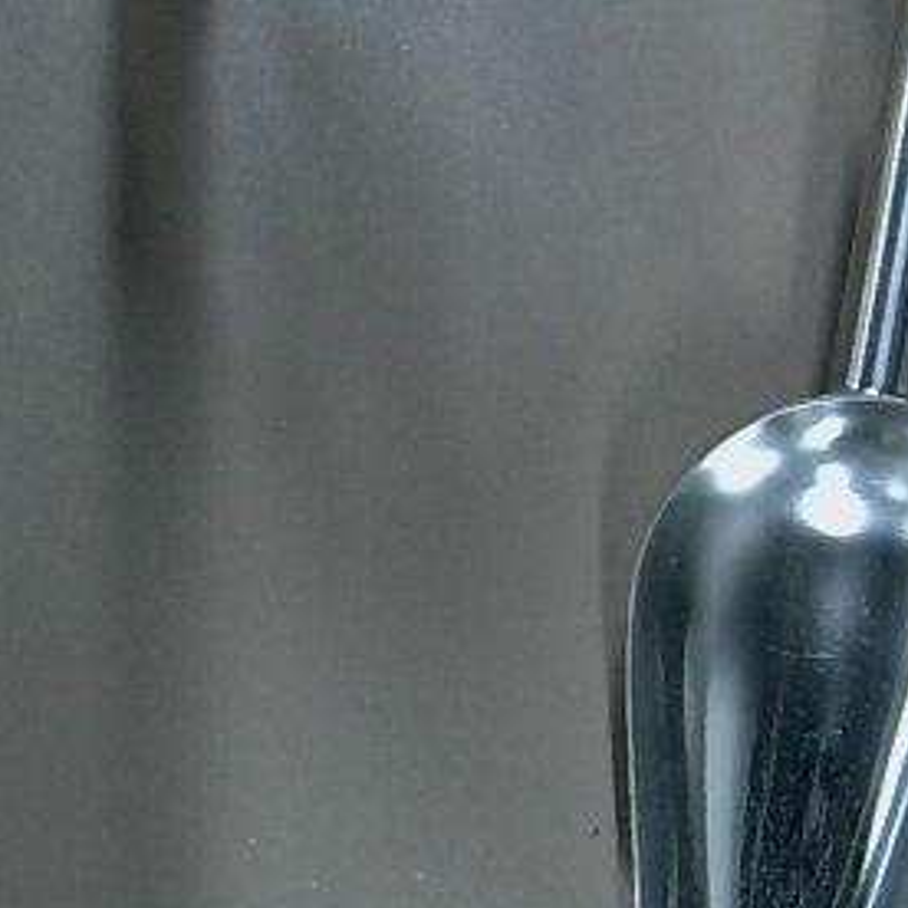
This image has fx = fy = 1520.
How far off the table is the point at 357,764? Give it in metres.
0.00
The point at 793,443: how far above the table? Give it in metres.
0.04
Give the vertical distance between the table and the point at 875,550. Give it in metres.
0.03
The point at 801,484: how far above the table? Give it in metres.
0.04
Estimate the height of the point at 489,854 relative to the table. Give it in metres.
0.00
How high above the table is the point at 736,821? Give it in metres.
0.02
